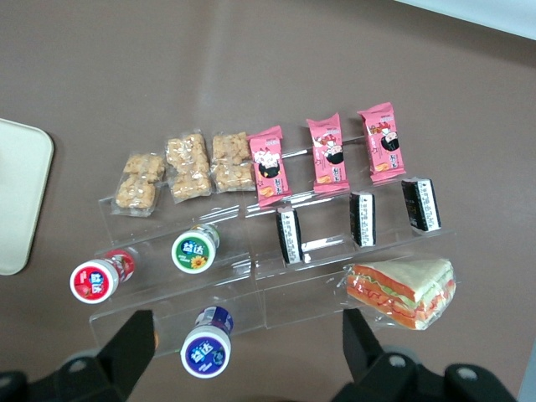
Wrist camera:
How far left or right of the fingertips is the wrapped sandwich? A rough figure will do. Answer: right by 163 mm
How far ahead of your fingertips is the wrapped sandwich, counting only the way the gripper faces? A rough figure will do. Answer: approximately 214 mm
